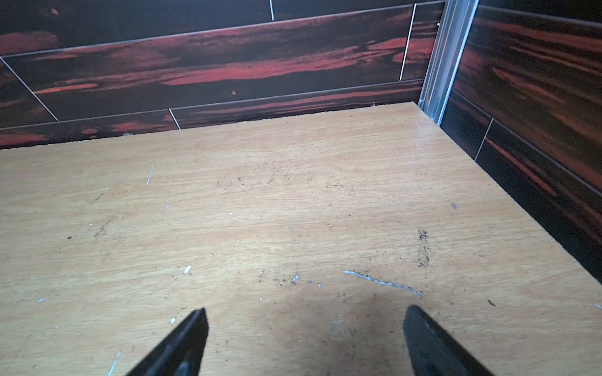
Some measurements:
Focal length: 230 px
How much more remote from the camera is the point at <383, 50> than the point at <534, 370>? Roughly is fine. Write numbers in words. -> twenty-six centimetres
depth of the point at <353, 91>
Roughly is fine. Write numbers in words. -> forty-four centimetres
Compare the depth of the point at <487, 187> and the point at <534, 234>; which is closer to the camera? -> the point at <534, 234>
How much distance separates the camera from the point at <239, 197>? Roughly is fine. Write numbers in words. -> thirty centimetres
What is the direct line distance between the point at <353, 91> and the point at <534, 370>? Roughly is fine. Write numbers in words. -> forty-two centimetres
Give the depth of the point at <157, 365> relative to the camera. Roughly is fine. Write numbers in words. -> seven centimetres
